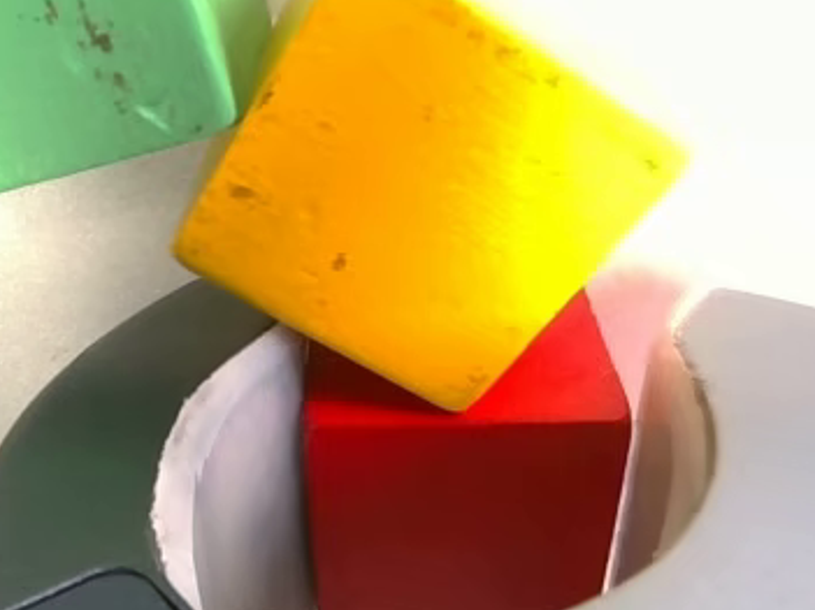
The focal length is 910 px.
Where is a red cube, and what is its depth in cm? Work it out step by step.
Position in the image: (467, 492)
Edge pixels: (306, 508), (628, 444)
Span in pixels = sqrt((628 - 306)**2 + (508 - 444)**2) = 328 px
Actual span ~ 4.0 cm
Depth = focal length * actual span / span in pixels = 910 * 4.0 / 328 = 11.1 cm
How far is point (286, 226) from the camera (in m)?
0.10
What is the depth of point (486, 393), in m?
0.11
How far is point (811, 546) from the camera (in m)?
0.07
